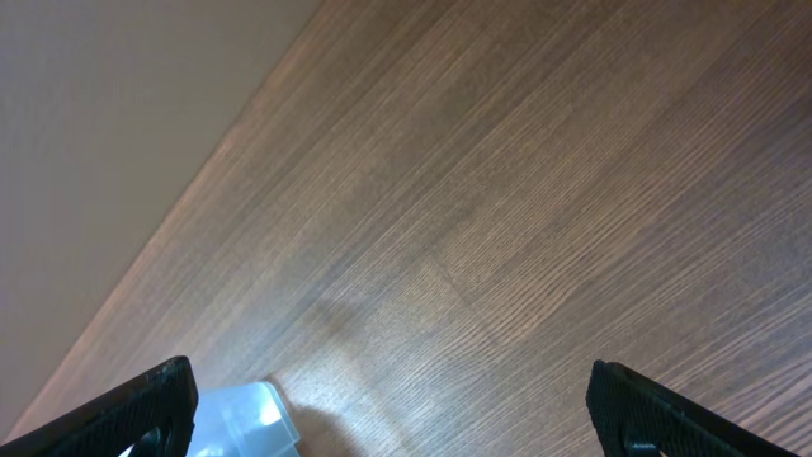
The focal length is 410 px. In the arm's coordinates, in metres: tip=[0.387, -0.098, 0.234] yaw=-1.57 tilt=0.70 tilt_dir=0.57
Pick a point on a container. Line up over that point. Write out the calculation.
Container: pixel (240, 413)
Going straight down, the gripper lands at: (535, 314)
Error right in the picture ≈ -0.290 m
Error up in the picture ≈ -0.108 m
Picture right, in the arm's axes = (cos(yaw), sin(yaw)) = (cos(-1.57), sin(-1.57)) = (0.001, -1.000)
Picture up, in the arm's axes = (-sin(yaw), cos(yaw)) = (1.000, 0.001)
Move = error right * picture right + error up * picture up = -0.290 * (0.001, -1.000) + (-0.108) * (1.000, 0.001) = (-0.108, 0.290) m
Target = tip + move = (0.387, -0.098) + (-0.108, 0.290) = (0.279, 0.192) m
Distance to move = sqrt((-0.108)^2 + 0.290^2) = 0.309 m
Lined up before moving (within 0.02 m)? 0.309 >= 0.02, so no
